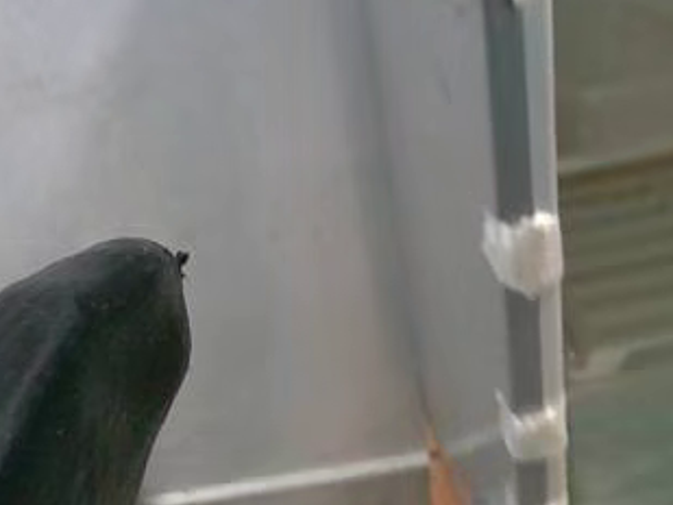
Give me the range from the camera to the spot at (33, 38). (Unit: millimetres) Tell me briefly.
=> The spot at (33, 38) is at a depth of 837mm.
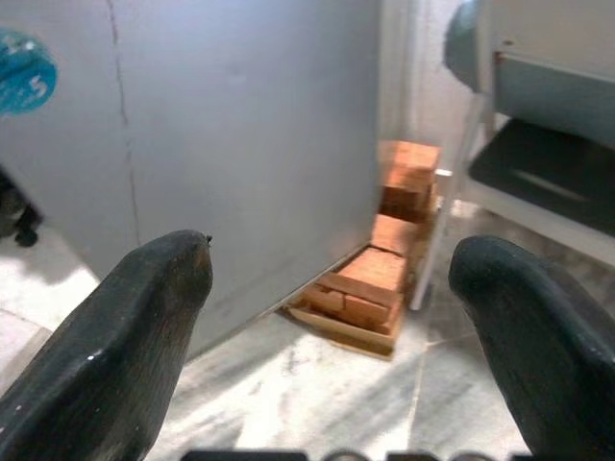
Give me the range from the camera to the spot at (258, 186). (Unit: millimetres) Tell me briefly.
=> The spot at (258, 186) is at a depth of 505mm.
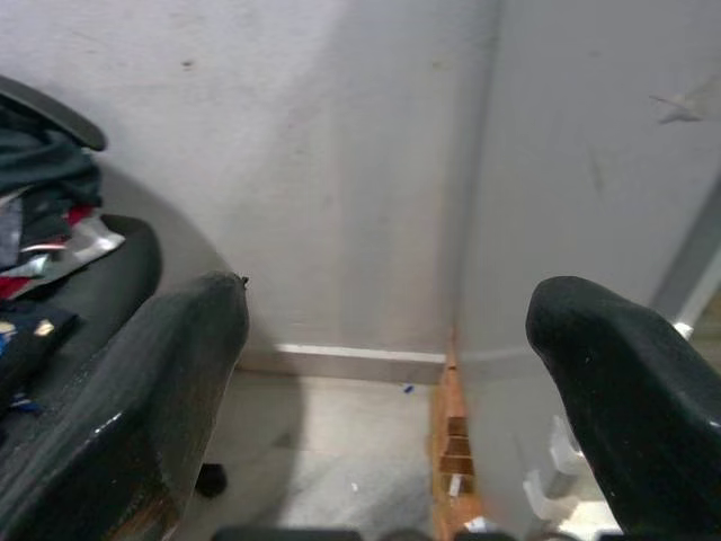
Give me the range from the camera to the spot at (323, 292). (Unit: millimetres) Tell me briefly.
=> The spot at (323, 292) is at a depth of 864mm.
